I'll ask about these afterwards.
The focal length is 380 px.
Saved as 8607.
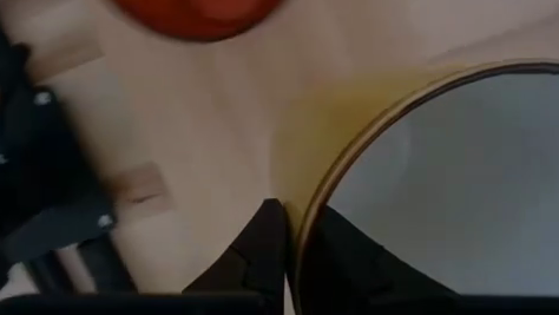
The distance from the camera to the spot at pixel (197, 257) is 358 mm.
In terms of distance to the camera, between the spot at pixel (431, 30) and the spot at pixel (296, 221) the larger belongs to the spot at pixel (431, 30).
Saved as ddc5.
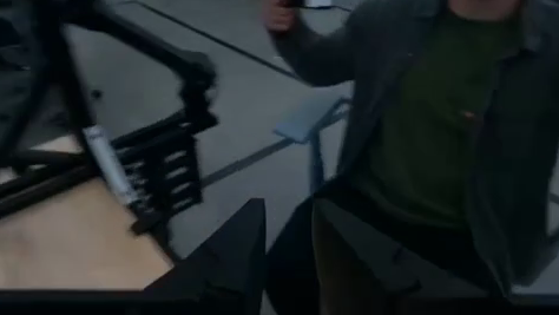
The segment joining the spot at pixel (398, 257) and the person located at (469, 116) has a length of 629 mm.
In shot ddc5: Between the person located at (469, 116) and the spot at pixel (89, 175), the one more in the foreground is the person located at (469, 116).
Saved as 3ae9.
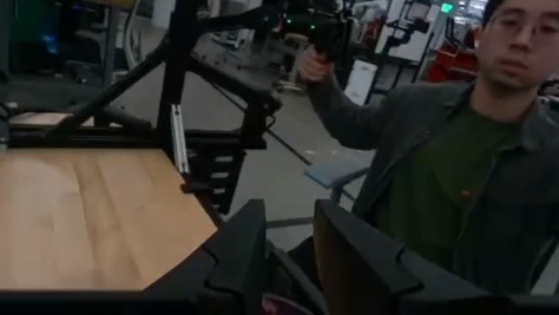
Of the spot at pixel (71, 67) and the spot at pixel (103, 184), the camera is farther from the spot at pixel (71, 67).
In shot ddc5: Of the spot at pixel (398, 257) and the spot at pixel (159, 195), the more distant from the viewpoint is the spot at pixel (159, 195).
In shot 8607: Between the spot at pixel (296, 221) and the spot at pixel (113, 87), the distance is 261 mm.
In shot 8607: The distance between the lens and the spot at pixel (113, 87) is 301 mm.
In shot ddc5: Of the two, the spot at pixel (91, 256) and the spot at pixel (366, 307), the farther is the spot at pixel (91, 256).
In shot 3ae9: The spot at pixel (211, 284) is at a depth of 60 mm.
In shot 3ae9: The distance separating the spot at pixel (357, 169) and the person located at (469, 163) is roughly 423 mm.
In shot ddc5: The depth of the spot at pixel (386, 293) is 62 mm.
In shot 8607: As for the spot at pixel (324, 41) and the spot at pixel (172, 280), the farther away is the spot at pixel (172, 280).
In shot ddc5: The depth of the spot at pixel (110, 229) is 631 mm.
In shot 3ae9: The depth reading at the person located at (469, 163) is 779 mm.
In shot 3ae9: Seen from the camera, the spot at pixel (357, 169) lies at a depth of 1177 mm.
